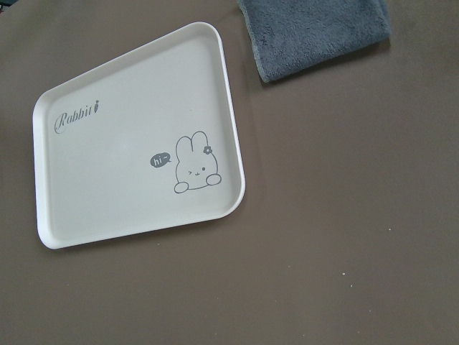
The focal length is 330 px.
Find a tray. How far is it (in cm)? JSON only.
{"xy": [136, 144], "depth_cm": 40.6}
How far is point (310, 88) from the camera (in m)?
0.32
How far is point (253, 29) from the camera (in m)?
0.35
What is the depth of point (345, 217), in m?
0.30
